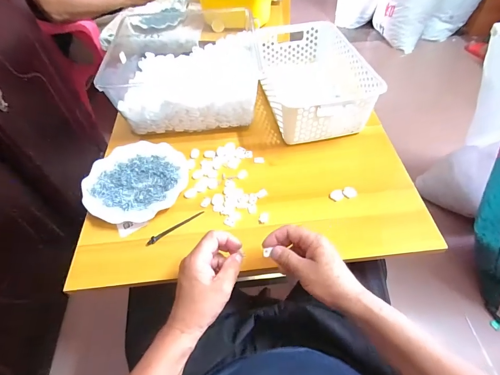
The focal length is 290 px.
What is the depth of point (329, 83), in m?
0.61
